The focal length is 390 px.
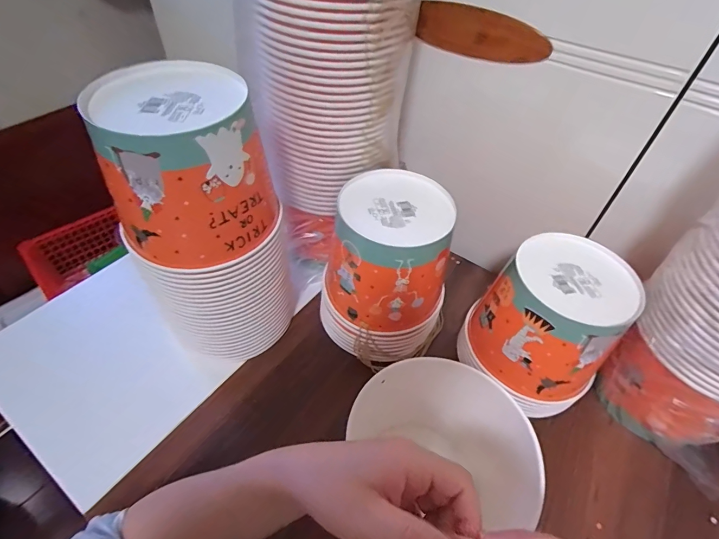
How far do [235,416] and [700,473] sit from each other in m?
0.534

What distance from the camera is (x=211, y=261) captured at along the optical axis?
37.1 centimetres

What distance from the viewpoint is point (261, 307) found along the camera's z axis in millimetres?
485

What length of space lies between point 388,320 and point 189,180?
25.8 centimetres

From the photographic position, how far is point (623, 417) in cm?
47.9

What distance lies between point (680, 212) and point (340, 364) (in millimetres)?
440

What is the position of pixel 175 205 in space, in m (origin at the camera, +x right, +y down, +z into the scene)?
(-0.151, -0.053, 0.323)

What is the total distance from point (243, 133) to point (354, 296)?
0.209 m

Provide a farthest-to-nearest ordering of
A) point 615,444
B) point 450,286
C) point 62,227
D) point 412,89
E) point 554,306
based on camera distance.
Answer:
point 62,227 → point 450,286 → point 412,89 → point 615,444 → point 554,306

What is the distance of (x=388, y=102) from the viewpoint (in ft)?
1.428

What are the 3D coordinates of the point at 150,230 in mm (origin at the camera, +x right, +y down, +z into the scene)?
(-183, -34, 343)

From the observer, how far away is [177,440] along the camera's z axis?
44.0cm

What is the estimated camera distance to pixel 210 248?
1.188 ft

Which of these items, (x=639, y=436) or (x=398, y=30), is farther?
(x=639, y=436)

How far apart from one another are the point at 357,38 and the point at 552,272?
31.2 centimetres

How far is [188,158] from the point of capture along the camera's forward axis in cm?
30.0

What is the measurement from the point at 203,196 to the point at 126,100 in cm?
10.2

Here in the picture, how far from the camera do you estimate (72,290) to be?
1.790 feet

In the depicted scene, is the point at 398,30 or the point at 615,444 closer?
the point at 398,30

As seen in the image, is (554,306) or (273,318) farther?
(273,318)

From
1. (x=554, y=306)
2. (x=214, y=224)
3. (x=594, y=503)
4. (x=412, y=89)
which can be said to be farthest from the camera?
(x=412, y=89)

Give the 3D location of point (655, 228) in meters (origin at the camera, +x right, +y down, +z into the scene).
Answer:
(0.356, -0.049, 0.471)

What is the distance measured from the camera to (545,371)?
1.391ft
